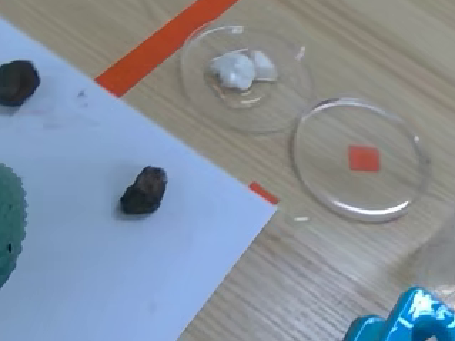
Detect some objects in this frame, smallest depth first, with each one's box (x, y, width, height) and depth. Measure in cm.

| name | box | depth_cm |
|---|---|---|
| dark rock | [120, 167, 48, 48] | 29.2 |
| white cotton ball | [210, 51, 45, 40] | 35.8 |
| clear petri dish | [291, 98, 140, 125] | 36.7 |
| clear petri dish | [181, 23, 133, 111] | 36.8 |
| white cotton ball | [251, 50, 27, 33] | 37.2 |

